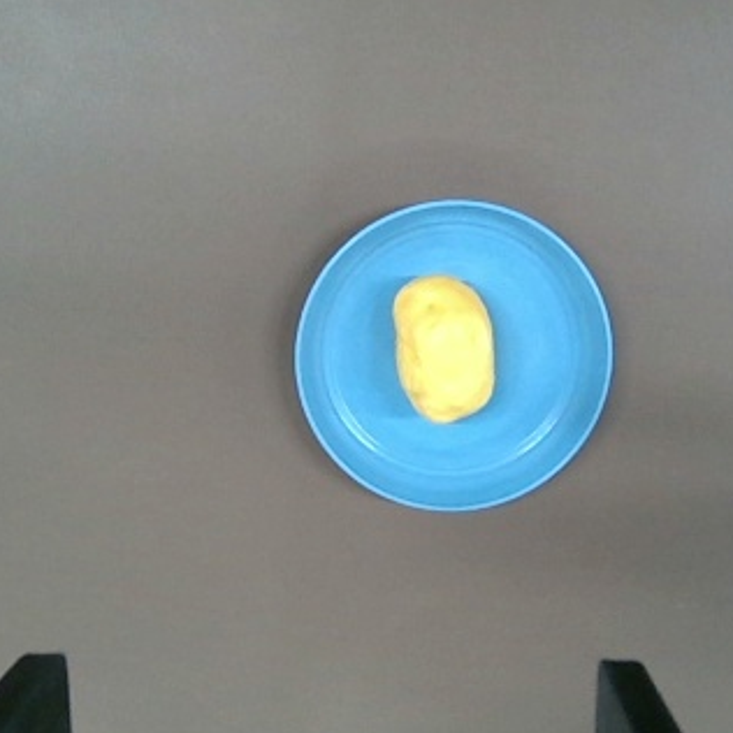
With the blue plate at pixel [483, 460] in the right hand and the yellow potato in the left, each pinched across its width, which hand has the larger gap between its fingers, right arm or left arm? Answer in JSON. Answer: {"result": "right arm"}
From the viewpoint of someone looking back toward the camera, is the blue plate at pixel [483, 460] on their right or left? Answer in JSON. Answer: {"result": "left"}
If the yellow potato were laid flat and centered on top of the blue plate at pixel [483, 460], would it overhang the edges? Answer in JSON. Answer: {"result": "no"}
